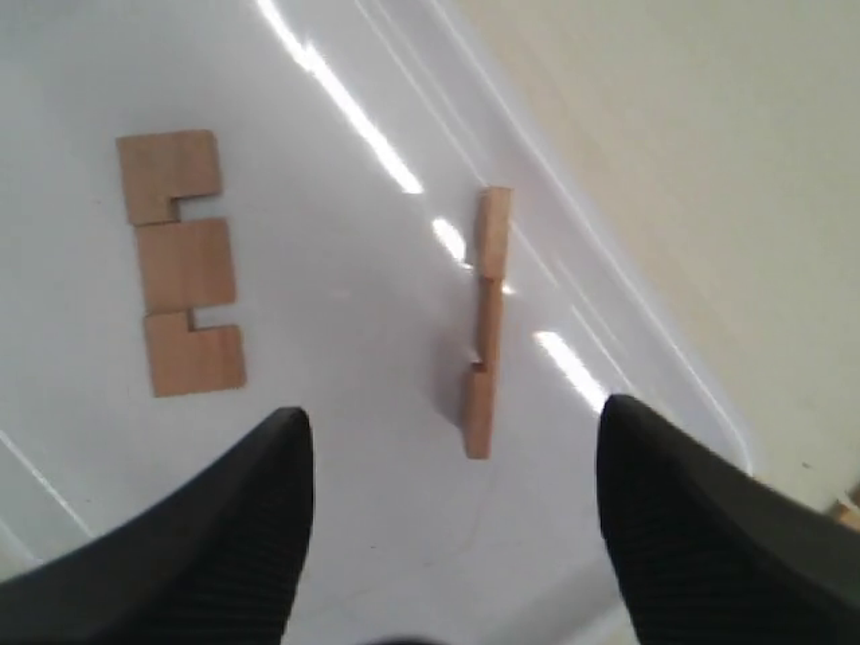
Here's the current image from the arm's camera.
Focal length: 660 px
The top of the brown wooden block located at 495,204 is 18 mm above the table.
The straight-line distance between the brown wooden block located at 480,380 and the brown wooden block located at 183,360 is 88 mm.
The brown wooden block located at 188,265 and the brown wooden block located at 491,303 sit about 89 mm from each other.
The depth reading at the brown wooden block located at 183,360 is 195 mm.
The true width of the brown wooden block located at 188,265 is 26 mm.
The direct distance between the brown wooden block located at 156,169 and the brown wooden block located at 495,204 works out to 96 mm.
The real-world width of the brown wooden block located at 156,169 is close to 27 mm.
